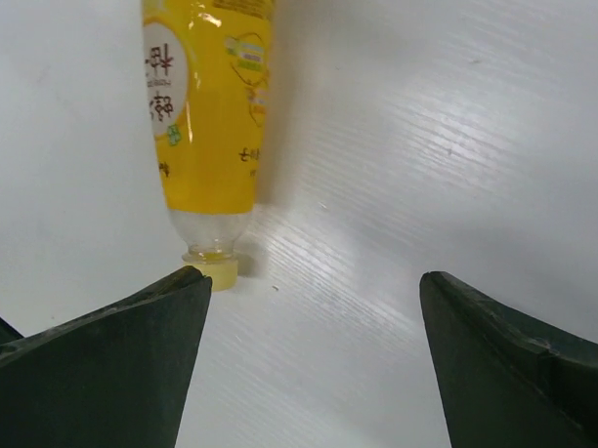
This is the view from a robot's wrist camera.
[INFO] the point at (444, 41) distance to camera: 21 cm
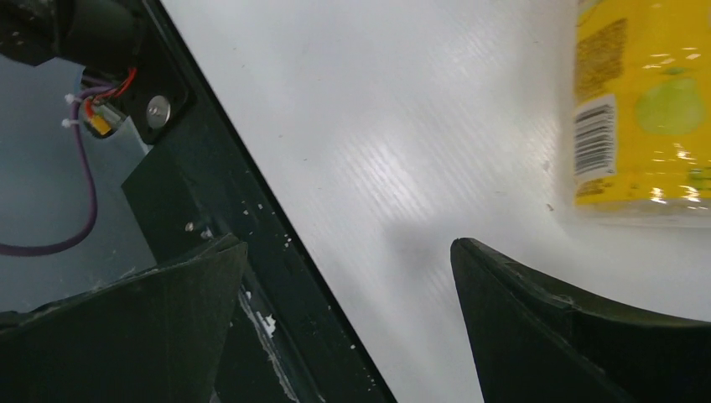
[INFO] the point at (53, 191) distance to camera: 40 cm
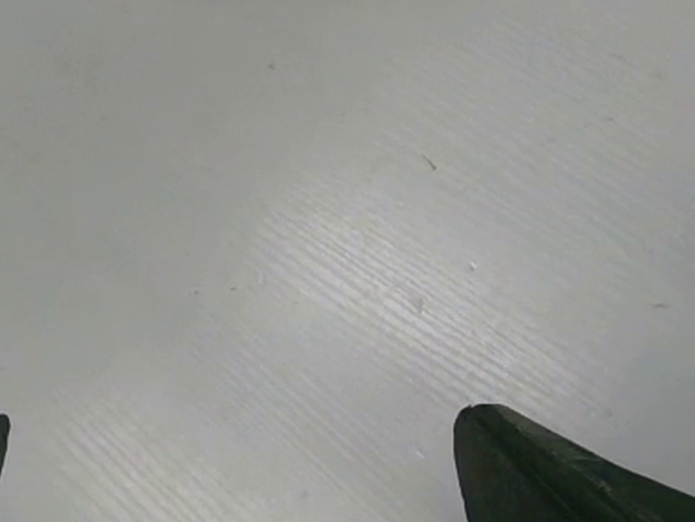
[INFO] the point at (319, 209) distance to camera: 36 cm
